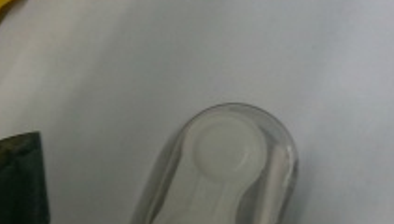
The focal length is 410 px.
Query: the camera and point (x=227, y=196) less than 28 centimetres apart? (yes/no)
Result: Yes
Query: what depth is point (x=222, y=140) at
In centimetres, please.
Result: ~13.0 centimetres
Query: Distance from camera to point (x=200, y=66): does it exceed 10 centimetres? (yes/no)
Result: Yes
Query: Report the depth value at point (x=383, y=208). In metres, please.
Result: ~0.137 metres
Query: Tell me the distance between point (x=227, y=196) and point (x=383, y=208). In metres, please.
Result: ~0.057 metres
